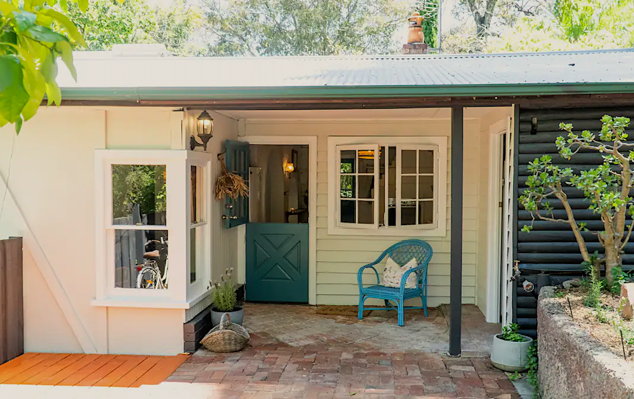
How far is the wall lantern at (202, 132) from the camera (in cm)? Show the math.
Edge pixels: (206, 110), (192, 150)
Actual size: about 37.4 cm
Apparent size = sqrt((206 - 192)^2 + (150 - 110)^2) = 42 px
Focal length: about 580 px
Distance from the camera = focal length * actual size / apparent size = 580 * 37.4 / 42 = 516.5 cm
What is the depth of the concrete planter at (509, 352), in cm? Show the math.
Edge pixels: (491, 344), (532, 344)
Actual size: about 31.4 cm
Apparent size = 532 - 491 = 41 px
Distance from the camera = focal length * actual size / apparent size = 580 * 31.4 / 41 = 444.2 cm
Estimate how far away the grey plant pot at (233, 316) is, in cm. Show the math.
Edge pixels: (210, 317), (243, 315)
Actual size: about 30.7 cm
Apparent size = sqrt((243 - 210)^2 + (317 - 315)^2) = 33 px
Distance from the camera = focal length * actual size / apparent size = 580 * 30.7 / 33 = 539.6 cm
